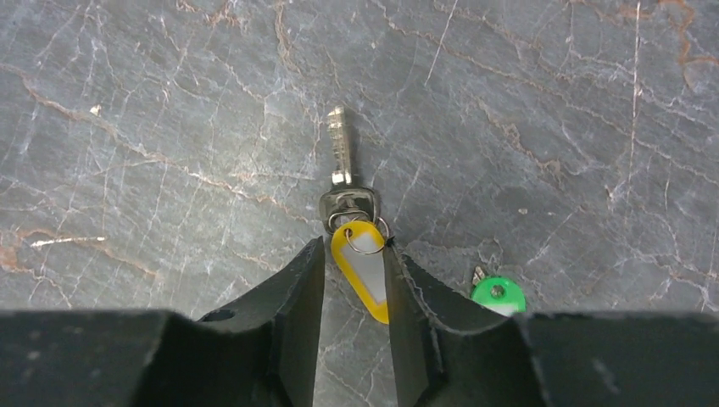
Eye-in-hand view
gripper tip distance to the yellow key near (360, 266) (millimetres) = 9
